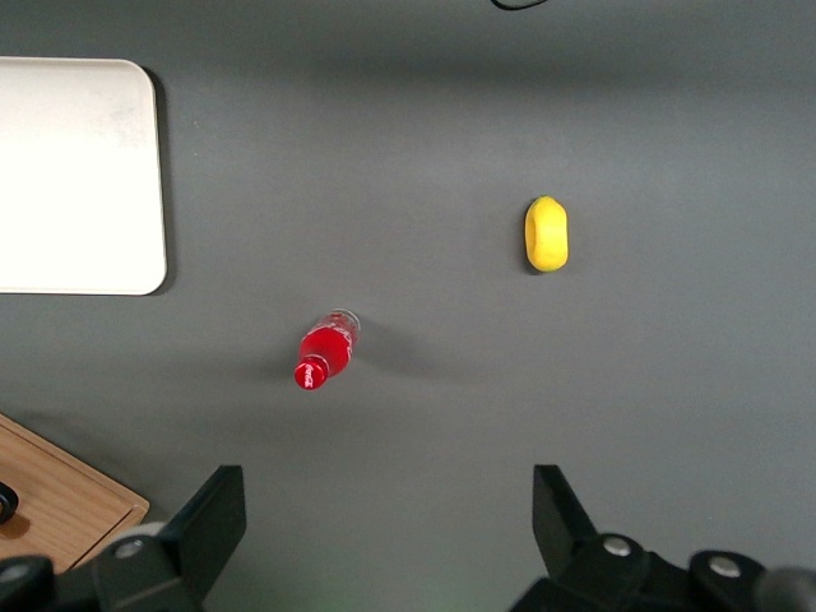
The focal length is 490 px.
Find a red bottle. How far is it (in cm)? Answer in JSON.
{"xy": [325, 352], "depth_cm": 46.3}
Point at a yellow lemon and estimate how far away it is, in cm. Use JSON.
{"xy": [548, 235], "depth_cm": 54.6}
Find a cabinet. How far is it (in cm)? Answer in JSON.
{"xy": [51, 504], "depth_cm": 56.0}
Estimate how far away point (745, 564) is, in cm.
8.8
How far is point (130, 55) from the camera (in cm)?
55.7
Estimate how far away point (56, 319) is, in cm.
61.0
